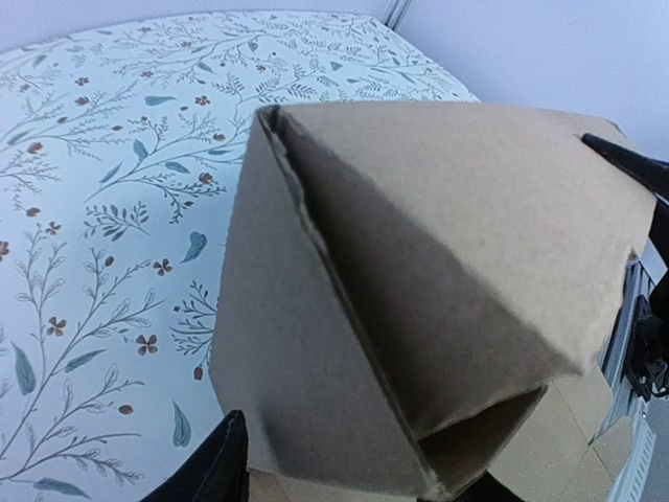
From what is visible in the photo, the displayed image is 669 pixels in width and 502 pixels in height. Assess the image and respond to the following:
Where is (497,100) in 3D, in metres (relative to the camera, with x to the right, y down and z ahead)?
(0.330, -0.288, 0.618)

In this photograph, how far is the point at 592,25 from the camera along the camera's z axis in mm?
416

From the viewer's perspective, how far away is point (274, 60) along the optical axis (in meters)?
0.42

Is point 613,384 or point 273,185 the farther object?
point 613,384

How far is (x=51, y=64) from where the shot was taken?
0.29m

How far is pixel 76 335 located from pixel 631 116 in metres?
0.76

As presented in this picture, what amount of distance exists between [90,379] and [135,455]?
0.168 feet

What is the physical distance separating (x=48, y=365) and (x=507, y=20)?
31.54 inches

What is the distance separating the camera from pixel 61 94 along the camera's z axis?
0.27 meters

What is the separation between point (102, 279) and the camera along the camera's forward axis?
0.656 feet

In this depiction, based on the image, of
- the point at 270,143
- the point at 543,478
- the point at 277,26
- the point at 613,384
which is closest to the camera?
the point at 270,143

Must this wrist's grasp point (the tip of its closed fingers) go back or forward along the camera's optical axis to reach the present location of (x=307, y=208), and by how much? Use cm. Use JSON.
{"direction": "back", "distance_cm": 3.2}

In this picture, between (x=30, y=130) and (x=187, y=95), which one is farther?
(x=187, y=95)

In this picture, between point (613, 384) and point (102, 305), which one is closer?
point (102, 305)

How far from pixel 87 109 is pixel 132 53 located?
11.9 cm

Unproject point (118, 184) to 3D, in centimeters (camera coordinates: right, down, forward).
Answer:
(-16.6, -4.8, 24.2)

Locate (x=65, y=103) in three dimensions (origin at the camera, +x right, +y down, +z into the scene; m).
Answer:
(-0.263, -0.141, 0.266)

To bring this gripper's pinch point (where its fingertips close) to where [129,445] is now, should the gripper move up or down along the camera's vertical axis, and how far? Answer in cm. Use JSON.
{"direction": "down", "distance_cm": 5.7}

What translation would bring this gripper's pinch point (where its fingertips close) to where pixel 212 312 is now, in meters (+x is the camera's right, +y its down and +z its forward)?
(-0.076, -0.010, 0.125)

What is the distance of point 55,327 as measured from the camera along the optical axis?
17.1cm

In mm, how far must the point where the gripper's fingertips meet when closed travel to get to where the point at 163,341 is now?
145

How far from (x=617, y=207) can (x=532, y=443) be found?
0.26 m

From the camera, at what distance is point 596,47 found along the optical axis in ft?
1.41

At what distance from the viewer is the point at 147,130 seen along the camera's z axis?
0.924ft

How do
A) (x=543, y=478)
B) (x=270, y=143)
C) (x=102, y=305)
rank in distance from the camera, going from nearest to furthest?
(x=270, y=143) → (x=102, y=305) → (x=543, y=478)

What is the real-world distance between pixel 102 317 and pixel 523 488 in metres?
0.33

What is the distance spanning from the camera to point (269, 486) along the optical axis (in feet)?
0.54
